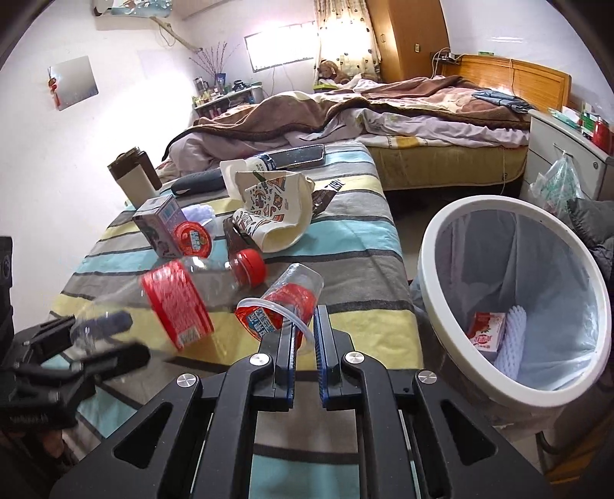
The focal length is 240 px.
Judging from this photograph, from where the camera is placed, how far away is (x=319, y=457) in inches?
3.64

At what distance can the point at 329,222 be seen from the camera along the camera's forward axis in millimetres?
230

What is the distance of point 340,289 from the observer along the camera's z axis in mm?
175

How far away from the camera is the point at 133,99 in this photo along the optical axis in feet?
4.06

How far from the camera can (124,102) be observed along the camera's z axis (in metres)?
1.14

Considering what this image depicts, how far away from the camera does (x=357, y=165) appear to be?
325 millimetres

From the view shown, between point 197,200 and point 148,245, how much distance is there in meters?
0.12

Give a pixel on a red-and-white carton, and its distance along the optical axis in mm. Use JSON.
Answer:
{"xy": [486, 332], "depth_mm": 218}

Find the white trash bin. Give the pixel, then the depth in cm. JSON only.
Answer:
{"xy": [441, 246], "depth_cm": 20.2}

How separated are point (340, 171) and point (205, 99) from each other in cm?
268.0

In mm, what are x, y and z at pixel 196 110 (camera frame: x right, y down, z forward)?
(-1183, -1632, 2129)

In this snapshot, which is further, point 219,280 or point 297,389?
point 219,280

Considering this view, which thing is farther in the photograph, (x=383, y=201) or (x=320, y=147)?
(x=320, y=147)

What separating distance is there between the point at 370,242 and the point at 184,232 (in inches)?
7.44

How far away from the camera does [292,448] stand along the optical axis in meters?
0.10

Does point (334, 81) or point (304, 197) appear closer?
point (304, 197)

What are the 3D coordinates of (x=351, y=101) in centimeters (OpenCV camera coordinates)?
(18.4, -55.1, 70.8)

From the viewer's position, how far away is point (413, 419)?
5.6 cm

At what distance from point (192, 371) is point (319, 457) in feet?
0.36
